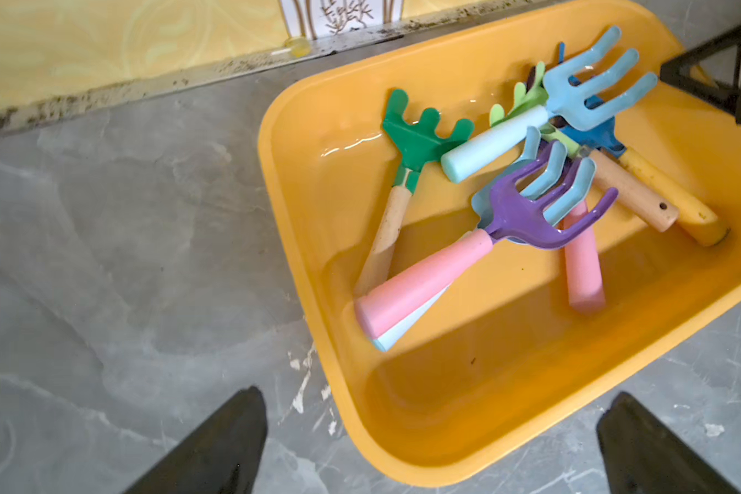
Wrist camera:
<question>How far do the arm's fingertips sit from the pale blue rake near (x=581, y=93)? Use cm. Format: JSON</question>
<answer>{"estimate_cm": 30.6}</answer>
